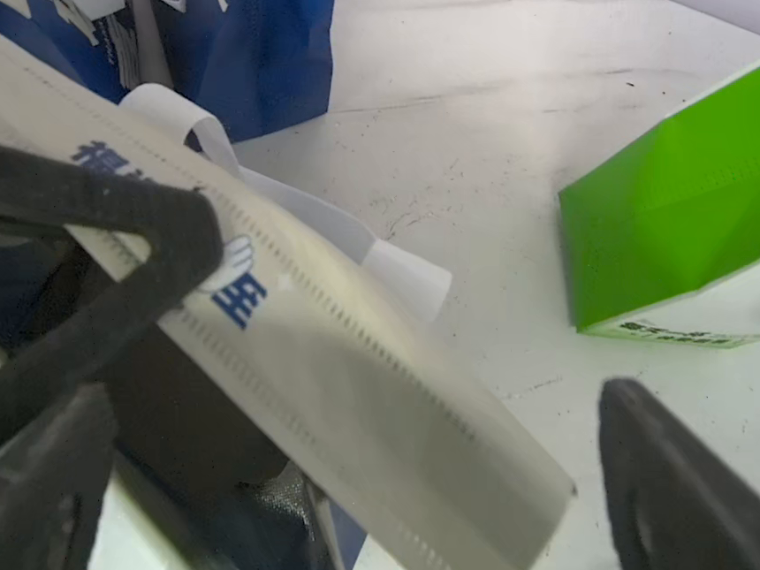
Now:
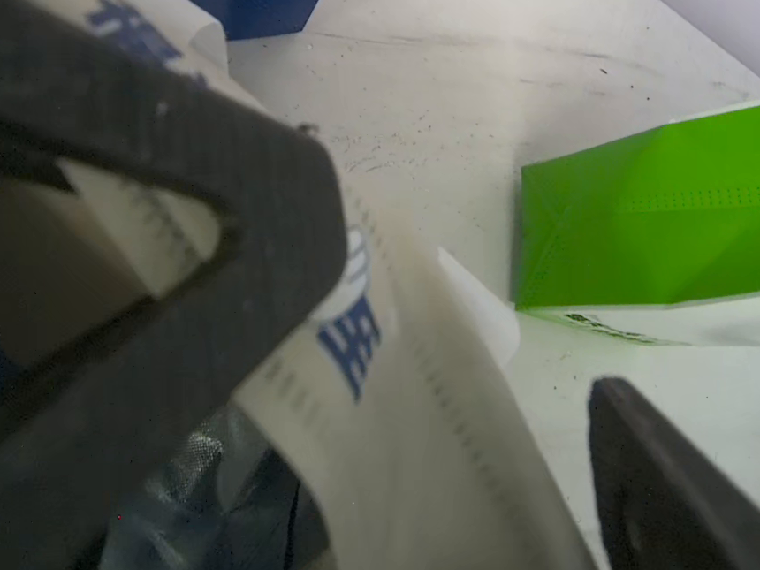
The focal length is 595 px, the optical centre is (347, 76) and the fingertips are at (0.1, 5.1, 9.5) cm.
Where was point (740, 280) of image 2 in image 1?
[750, 250]
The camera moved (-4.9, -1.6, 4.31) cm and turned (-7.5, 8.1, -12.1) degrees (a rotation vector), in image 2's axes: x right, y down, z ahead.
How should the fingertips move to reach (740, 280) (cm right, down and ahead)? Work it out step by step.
Same point in image 1: (750, 250)
Lens distortion: small
Corrected for the turn = (750, 250) rotated by (7.5, -8.1, 12.1) degrees = (595, 222)
Shift in x = 595 - 740 = -145 px
Pixels from centre = 595 - 347 = 248 px
Depth = (focal length · move right - pixels from centre · move ahead) / shift = (595 · (-4.9) - 248 · 4.31) / (-145) = (-2915.5 - 1068.88) / (-145) = -3984.38 / (-145) = 27.5 cm
Right of the camera ≈ 18.2 cm
Down from the camera ≈ 8.8 cm
From the fingertips = (right, down, depth) - fingertips = (18.2, 8.8, 27.5) - (0.1, 5.1, 9.5) = (18.1, 3.7, 18.0) cm
If I closed now, would that point be between the fingertips? no
